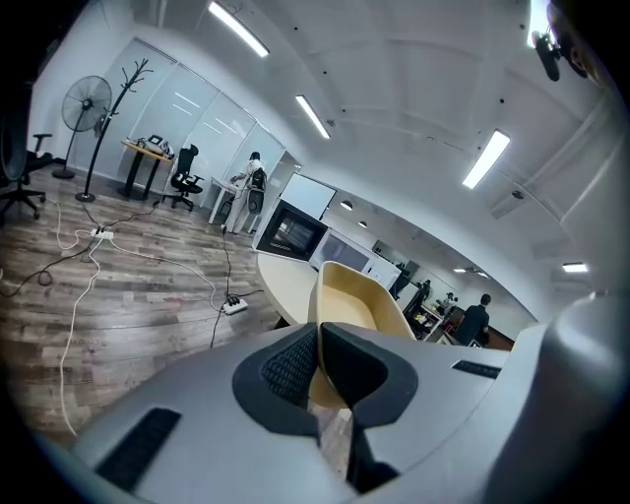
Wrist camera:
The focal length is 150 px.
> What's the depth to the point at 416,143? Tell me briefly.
Seen from the camera, the point at 416,143 lies at a depth of 2.325 meters.
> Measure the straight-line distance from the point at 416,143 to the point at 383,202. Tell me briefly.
distance from the point at 416,143 to the point at 383,202 is roughly 1.518 meters
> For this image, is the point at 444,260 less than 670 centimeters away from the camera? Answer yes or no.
yes
